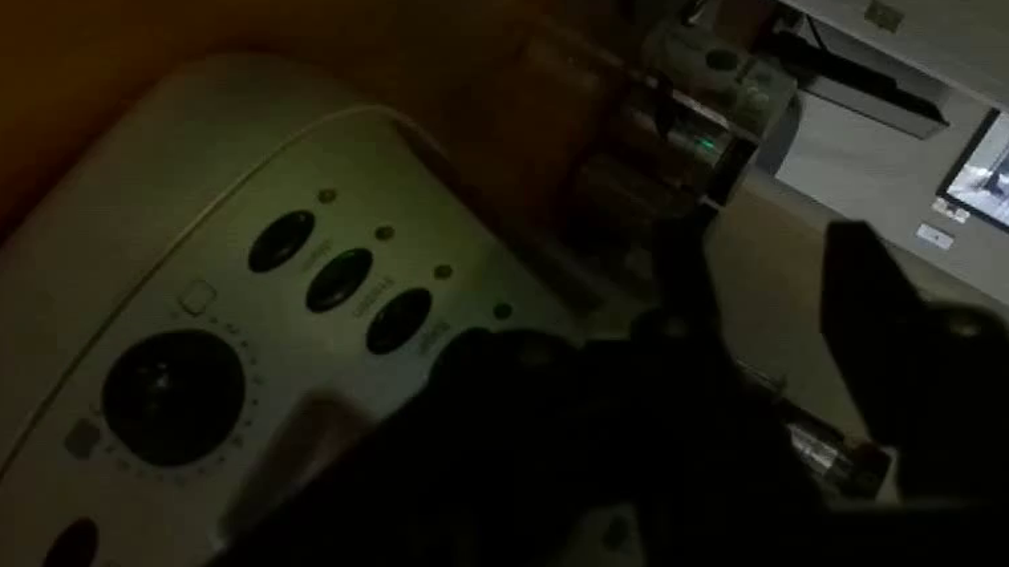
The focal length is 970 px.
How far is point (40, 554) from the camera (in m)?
0.18
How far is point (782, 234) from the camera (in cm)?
86.9
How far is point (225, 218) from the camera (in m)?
0.21
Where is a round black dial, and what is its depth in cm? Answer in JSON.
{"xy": [173, 397], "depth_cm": 18.9}
